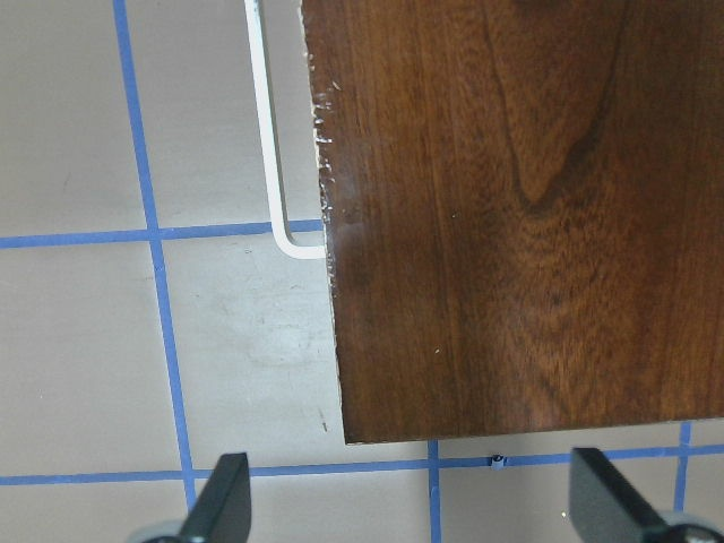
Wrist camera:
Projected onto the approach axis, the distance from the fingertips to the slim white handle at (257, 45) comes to fifteen centimetres.
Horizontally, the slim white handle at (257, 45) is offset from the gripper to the left.
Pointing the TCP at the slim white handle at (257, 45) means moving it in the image up.
